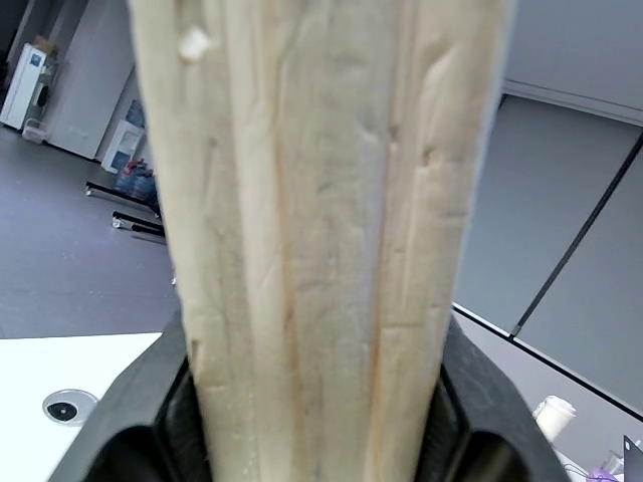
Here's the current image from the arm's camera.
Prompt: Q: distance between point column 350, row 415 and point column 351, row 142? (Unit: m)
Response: They're about 0.052 metres apart.

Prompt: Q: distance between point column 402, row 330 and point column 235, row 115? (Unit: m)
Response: They're about 0.046 metres apart.

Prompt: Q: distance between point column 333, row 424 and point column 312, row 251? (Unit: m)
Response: They're about 0.038 metres apart.

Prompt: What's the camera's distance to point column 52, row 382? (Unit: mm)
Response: The depth is 371 millimetres.

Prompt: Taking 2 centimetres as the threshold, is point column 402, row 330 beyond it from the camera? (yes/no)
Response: yes

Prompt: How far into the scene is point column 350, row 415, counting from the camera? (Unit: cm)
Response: 6.3 centimetres from the camera.

